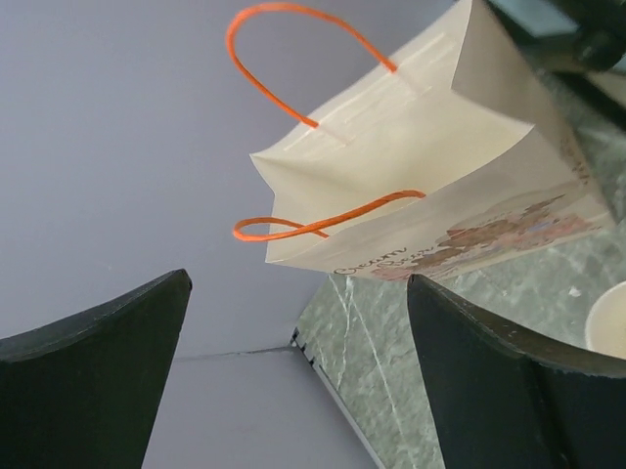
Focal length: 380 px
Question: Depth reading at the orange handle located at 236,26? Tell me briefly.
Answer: The distance between the lens and the orange handle located at 236,26 is 0.341 m.

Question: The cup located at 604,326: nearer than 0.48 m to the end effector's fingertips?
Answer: Yes

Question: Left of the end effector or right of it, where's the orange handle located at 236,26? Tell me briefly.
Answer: Relative to the gripper, the orange handle located at 236,26 is on the left.

